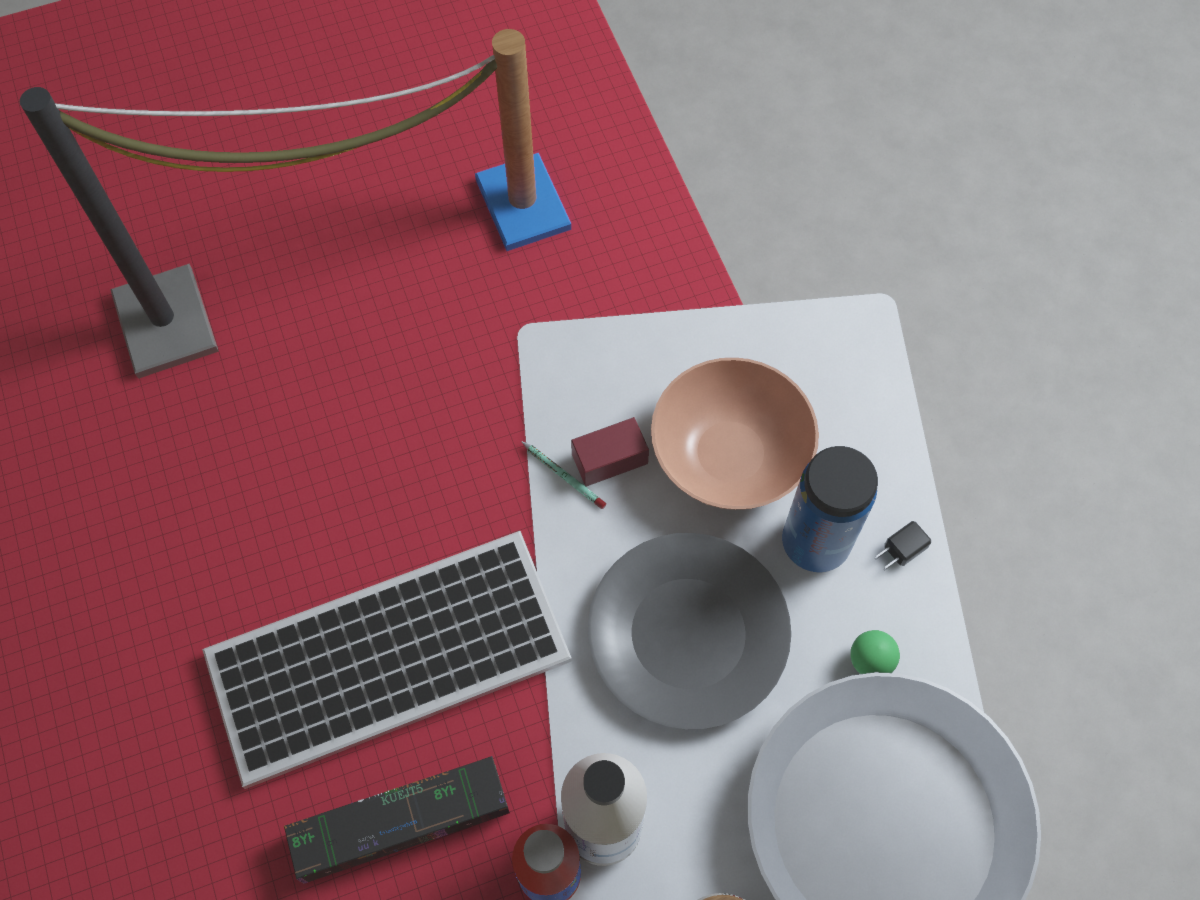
(1) From the camera, how far is the plate at pixel (689, 631)? Round it.
Solution: 123 cm.
(2) The jar at pixel (829, 508) closer than 200 cm to the lens?
Solution: Yes.
(3) Tell me the distance between the camera and the spot at (61, 161). Round it.
Solution: 110 cm.
(4) From where the camera is, is the spot at (709, 509) the more distant one compared to the spot at (996, 215)?
Solution: No.
(5) camera to the pen at pixel (565, 475) distance pls
Round it.
Solution: 129 cm.
(6) I want to know how far the bowl at pixel (734, 433) is from the camera. Round it.
Solution: 131 cm.
(7) Is the spot at (817, 883) less than 200 cm out from the lens?
Solution: Yes.
